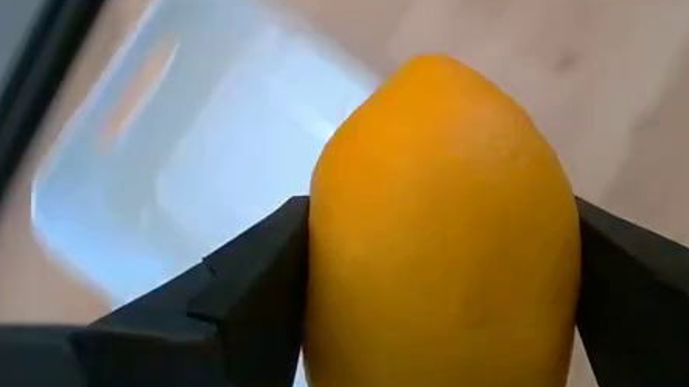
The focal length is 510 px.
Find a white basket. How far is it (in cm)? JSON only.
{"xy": [184, 153], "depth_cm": 27.6}
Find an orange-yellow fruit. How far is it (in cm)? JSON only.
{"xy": [442, 244], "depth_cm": 7.8}
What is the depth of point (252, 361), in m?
0.067
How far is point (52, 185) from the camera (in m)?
0.287
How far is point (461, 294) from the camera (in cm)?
7.7
